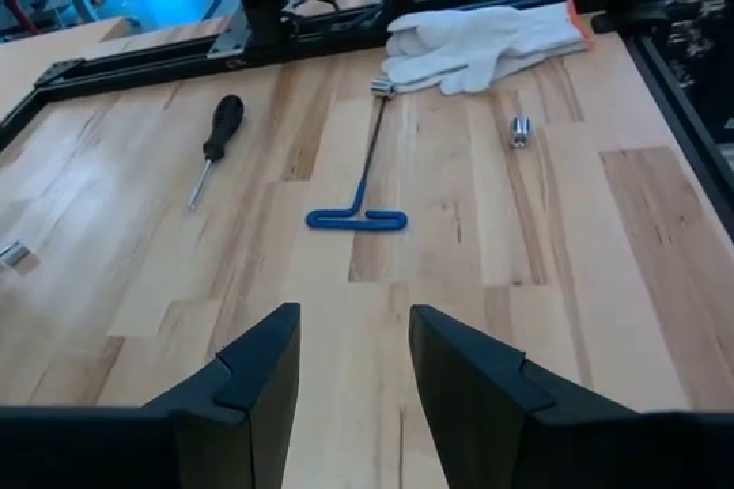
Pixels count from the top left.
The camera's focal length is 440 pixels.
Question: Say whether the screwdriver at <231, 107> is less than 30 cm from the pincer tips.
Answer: no

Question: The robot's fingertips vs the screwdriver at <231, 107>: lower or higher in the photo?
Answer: lower

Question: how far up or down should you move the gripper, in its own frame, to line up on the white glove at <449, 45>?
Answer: up by 9.7 cm

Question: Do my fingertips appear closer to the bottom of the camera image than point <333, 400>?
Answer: no

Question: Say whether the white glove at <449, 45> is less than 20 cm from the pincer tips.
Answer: no

